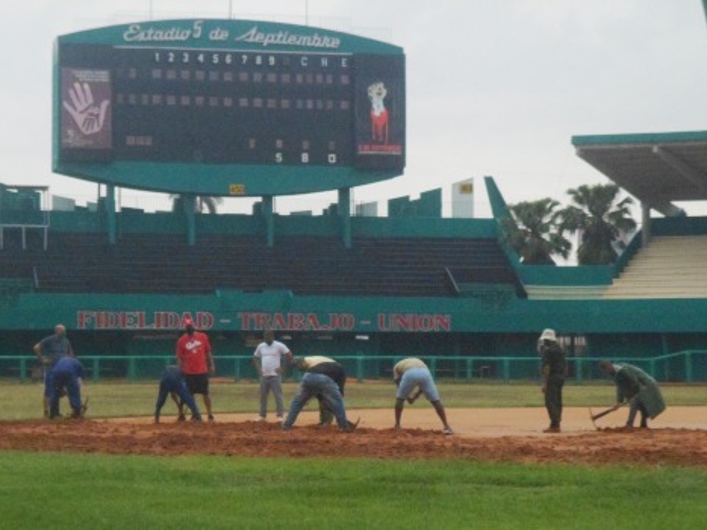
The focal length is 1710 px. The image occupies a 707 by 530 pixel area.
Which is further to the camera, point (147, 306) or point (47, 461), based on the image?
point (147, 306)

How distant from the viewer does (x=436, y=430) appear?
26.9 meters

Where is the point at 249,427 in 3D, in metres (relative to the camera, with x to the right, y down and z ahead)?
(-1.64, 2.55, 26.79)

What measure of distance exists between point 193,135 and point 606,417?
34.9 metres

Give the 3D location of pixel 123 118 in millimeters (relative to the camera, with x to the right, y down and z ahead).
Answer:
(-8618, -5472, 63927)

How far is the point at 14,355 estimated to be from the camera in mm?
63017

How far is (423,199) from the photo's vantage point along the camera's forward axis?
238 feet

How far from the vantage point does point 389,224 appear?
70410 millimetres

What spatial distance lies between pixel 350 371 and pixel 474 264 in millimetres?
10642

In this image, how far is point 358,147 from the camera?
216 ft

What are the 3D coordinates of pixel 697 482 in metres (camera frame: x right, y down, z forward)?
(3.55, 2.24, 17.73)

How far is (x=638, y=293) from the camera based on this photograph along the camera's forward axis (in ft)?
220

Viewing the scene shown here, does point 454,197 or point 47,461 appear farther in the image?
point 454,197

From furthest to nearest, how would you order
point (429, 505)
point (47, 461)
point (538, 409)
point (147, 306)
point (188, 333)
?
point (147, 306) > point (538, 409) > point (188, 333) > point (47, 461) > point (429, 505)

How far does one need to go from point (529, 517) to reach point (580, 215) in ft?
206

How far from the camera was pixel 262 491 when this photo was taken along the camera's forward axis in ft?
55.4

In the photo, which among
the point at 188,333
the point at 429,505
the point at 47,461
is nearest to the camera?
the point at 429,505

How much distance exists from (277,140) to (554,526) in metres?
51.5

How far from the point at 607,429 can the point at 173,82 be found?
3957 centimetres

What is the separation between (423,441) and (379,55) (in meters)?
43.4

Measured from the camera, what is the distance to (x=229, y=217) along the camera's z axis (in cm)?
6930

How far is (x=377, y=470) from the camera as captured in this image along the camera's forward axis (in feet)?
62.3

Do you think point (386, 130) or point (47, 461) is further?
point (386, 130)
